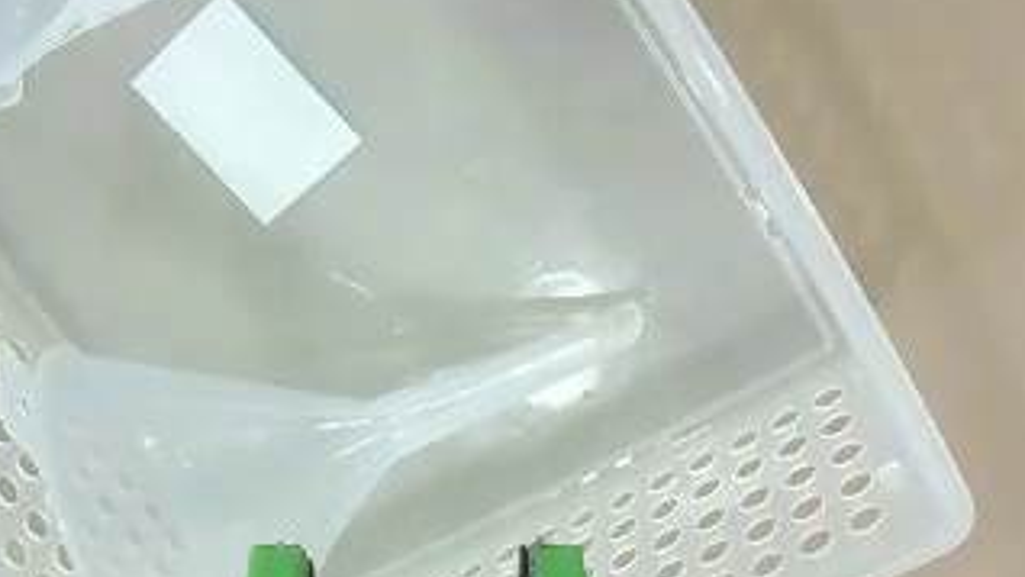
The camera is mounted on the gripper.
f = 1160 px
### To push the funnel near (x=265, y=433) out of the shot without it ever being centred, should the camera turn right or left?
Right.

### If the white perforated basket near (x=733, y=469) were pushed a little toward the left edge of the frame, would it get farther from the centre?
No.

